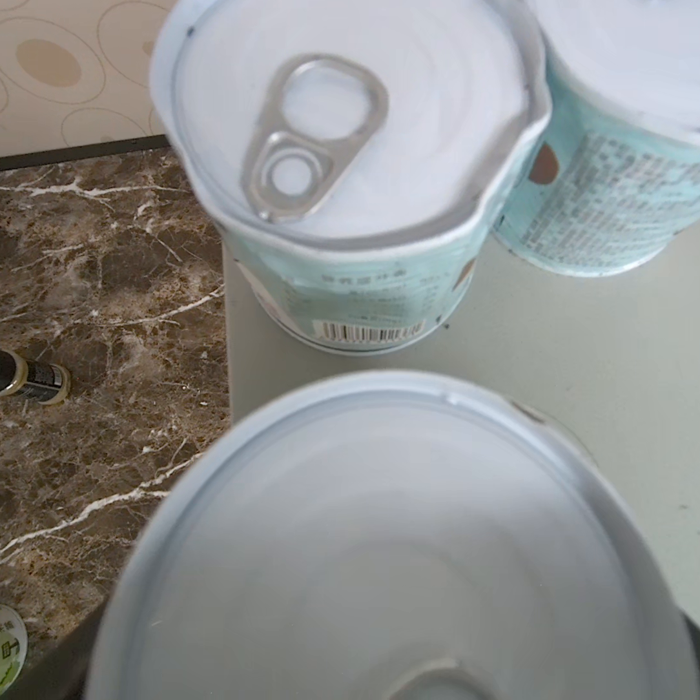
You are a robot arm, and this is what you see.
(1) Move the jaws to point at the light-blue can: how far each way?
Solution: Left: 0.7 cm, then up: 7.9 cm
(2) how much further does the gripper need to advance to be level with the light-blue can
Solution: 2.2 cm
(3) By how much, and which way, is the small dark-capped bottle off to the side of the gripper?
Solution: Left: 33.3 cm
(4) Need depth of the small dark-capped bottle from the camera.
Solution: 38.5 cm
